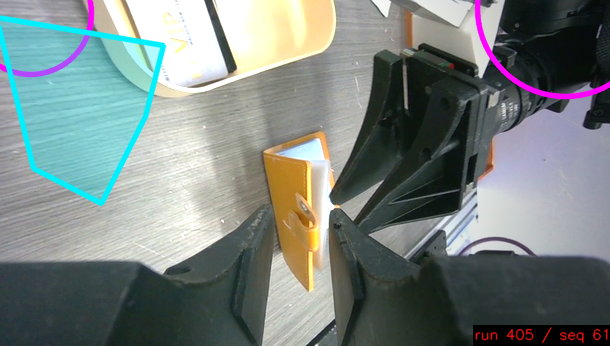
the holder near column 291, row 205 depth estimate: 10 inches
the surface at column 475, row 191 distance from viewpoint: 28 inches
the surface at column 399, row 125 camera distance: 9 inches
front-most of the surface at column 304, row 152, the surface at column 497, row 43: The surface at column 497, row 43
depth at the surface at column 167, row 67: 8 inches
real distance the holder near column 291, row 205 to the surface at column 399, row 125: 4 inches
